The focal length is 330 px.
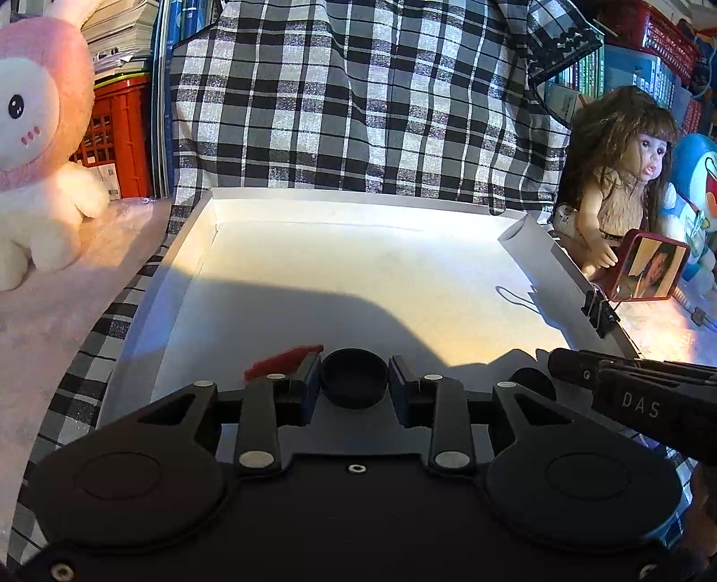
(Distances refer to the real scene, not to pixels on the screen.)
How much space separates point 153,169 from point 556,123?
1.396 feet

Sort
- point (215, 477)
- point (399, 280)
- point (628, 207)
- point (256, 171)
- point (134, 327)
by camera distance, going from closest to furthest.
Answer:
1. point (215, 477)
2. point (134, 327)
3. point (399, 280)
4. point (256, 171)
5. point (628, 207)

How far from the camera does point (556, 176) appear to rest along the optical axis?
305mm

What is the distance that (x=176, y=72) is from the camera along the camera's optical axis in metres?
0.22

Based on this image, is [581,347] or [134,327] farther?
[581,347]

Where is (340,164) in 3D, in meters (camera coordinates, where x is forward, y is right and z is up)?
(0.271, -0.013, 0.099)

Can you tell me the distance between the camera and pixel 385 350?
0.19 m

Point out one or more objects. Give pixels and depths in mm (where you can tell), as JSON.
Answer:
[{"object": "black round cap", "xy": [354, 376], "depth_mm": 166}, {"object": "shallow white tray", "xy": [188, 250], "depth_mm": 209}, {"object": "red crate", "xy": [116, 143], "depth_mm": 259}, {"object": "pink plush rabbit", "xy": [36, 147]}]

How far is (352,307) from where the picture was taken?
0.22 meters

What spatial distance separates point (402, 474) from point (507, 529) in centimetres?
2.4

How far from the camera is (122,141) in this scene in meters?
0.26

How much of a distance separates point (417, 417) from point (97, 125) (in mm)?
382

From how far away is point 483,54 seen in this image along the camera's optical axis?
261 millimetres

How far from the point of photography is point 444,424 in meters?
0.07

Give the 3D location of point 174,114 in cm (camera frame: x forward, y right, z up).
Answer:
(23.3, -15.7, 14.5)

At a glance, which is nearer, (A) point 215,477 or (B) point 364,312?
(A) point 215,477

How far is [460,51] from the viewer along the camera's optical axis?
258mm

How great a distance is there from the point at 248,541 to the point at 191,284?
7.82 inches
